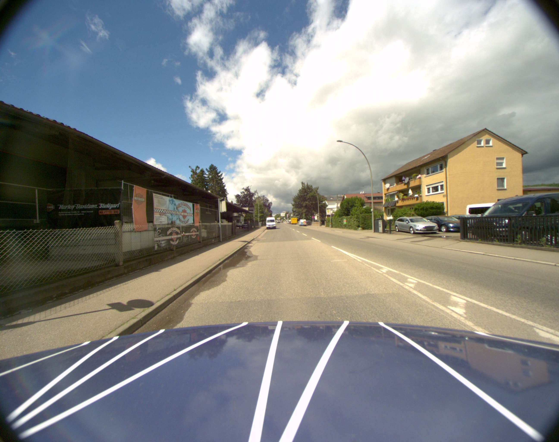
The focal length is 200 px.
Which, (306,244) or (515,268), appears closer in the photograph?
(515,268)

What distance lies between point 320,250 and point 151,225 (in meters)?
8.32

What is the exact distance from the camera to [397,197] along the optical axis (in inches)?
1407

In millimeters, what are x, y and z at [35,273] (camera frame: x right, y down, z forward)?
(-7252, 1484, 5797)

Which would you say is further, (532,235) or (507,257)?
(532,235)

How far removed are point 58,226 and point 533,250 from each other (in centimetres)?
1799

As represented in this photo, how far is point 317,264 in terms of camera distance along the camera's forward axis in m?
7.51

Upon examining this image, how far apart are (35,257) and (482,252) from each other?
1870 cm

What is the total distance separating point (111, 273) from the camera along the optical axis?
527cm

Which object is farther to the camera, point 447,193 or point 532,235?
point 447,193

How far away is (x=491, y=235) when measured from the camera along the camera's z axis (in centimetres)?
975

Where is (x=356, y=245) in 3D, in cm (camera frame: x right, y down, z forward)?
(480, 140, 1247)

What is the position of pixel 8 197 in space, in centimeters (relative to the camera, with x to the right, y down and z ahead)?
(-1013, -95, 731)

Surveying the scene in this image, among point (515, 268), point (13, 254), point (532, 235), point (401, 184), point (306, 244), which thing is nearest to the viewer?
point (515, 268)

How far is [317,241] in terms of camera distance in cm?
1480

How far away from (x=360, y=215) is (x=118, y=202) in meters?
24.3

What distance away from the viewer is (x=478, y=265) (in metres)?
6.71

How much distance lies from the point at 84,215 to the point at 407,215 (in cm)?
3457

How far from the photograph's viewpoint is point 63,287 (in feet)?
14.8

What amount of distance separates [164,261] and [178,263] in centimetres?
48

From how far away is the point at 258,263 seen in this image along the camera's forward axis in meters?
8.03

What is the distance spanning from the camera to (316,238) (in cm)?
1753

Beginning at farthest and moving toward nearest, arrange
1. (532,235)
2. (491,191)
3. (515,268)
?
(491,191)
(532,235)
(515,268)
